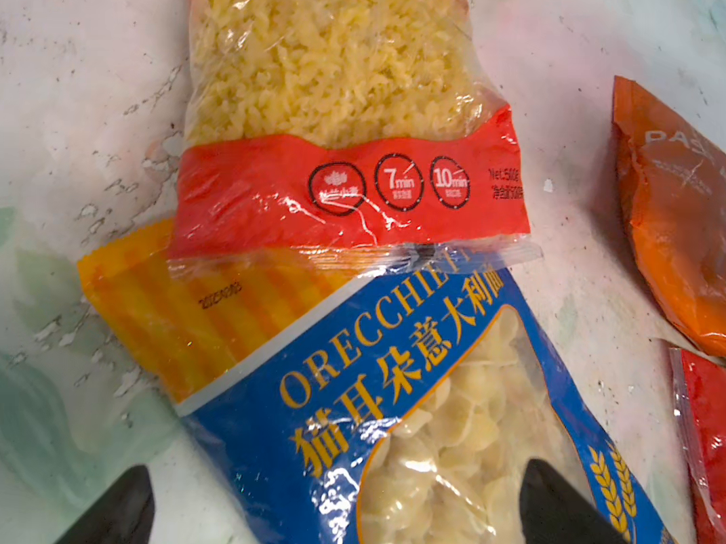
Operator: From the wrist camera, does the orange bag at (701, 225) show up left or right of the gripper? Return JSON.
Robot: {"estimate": "right"}
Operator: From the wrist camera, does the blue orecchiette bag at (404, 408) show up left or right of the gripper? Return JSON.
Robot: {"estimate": "right"}
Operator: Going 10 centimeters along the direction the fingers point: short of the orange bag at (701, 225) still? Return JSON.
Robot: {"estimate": true}
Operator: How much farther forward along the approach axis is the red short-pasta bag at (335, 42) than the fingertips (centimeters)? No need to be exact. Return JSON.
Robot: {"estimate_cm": 14}
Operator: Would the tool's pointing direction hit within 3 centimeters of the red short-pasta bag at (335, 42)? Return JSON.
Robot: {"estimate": false}
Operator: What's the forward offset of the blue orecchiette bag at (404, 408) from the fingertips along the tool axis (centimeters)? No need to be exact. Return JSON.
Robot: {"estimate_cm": 5}
